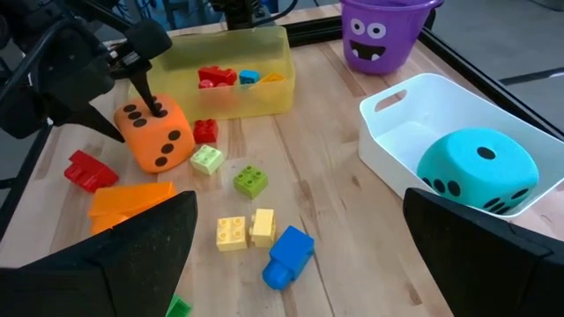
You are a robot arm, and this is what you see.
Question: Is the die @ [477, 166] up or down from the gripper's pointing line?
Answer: down

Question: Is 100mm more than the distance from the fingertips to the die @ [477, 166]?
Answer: No

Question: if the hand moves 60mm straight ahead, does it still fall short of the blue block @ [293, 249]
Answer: Yes

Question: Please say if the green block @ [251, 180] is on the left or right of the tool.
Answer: left

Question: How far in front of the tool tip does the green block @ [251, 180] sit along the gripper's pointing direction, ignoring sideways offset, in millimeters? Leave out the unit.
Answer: 232

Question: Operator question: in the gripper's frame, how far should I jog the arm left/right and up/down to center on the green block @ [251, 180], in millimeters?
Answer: left 48 and down 99

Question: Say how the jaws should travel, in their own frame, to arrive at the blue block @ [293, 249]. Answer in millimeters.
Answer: right 1, down 133 and forward 141

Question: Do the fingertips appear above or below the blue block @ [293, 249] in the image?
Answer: Above

